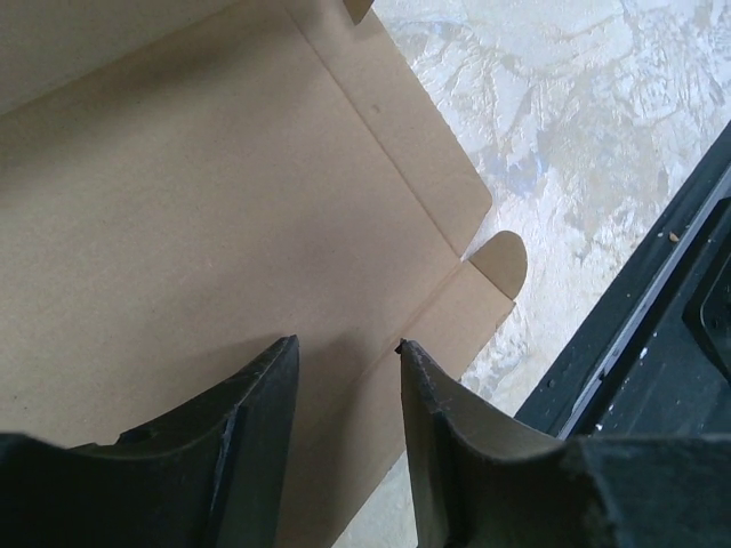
1. With respect to the camera, is the black base rail at (663, 331) moved farther or closer when it's brought to the flat cardboard at (206, 194)?
closer
2. In the image, is the flat cardboard at (206, 194) up or down from the black base rail at (663, 331)?
up
3. Look at the flat cardboard at (206, 194): is the black base rail at (663, 331) to its left or its right in the photo?
right
